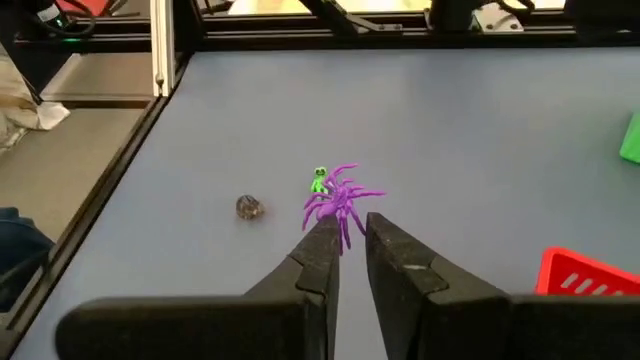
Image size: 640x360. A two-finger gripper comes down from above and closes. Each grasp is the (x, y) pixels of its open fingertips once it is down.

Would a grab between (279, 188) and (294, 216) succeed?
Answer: No

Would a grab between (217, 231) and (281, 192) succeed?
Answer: Yes

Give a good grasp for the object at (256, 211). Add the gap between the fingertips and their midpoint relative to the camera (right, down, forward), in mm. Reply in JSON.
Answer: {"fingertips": [[215, 225], [284, 196]], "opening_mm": 64, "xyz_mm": [-57, 27, 284]}

